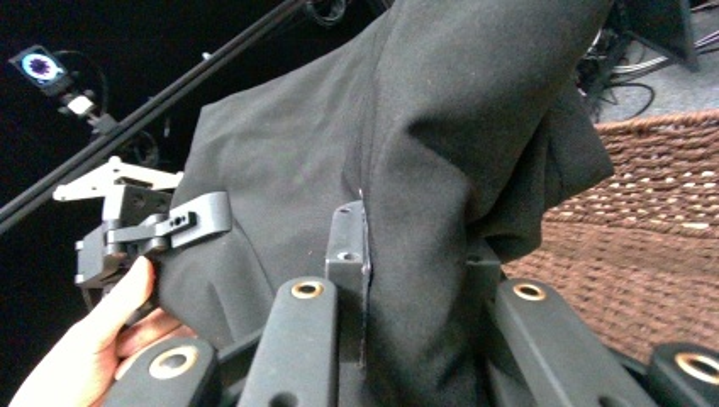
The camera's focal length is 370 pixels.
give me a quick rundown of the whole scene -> A wrist or handheld camera looks past gray gripper fingers at a large piece of dark fabric. A hand is visible at lower left beside another gripper-like device that is on the fabric's edge. There's a brown wicker surface on the right, with cables and a dark background behind.
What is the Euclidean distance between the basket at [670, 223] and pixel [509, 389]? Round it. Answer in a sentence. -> That's roughly 34 cm.
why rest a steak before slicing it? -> Resting lets the juices settle so less runs out when you cut it.
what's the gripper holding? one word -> Fabric
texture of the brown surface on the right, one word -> Woven
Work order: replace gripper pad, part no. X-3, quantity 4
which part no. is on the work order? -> Part no. X-3
